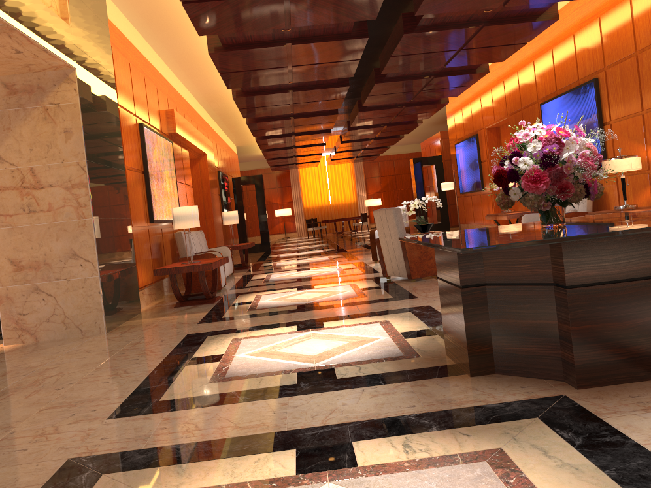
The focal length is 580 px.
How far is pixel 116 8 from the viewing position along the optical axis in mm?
7944

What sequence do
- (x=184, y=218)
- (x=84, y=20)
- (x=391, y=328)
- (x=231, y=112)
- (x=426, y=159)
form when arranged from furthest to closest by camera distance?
(x=426, y=159) > (x=231, y=112) > (x=184, y=218) > (x=84, y=20) > (x=391, y=328)

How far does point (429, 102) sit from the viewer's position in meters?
13.6

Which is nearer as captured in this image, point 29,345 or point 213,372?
point 213,372

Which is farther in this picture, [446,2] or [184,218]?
[184,218]

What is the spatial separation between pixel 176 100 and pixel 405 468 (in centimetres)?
1057

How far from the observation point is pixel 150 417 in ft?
10.2

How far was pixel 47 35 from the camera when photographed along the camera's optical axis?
5.20 metres

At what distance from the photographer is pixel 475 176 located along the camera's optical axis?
49.3ft

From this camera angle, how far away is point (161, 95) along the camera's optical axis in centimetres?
1003

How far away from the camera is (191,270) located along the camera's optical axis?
7.07 metres

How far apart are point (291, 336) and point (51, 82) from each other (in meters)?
3.64

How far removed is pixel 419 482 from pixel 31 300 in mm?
5123

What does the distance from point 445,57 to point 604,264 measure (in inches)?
284

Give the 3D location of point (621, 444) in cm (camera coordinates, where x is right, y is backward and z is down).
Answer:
(109, -217, 74)

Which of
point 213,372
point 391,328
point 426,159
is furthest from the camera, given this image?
point 426,159

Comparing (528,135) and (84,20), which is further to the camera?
(84,20)

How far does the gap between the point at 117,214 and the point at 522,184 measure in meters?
4.99

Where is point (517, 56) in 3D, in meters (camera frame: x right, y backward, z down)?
(3.90, -11.59, -3.80)

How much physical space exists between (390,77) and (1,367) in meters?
8.09

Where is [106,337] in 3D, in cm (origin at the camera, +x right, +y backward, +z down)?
(-216, -577, 92)

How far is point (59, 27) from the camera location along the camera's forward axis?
18.0 ft

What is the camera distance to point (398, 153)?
30.4m
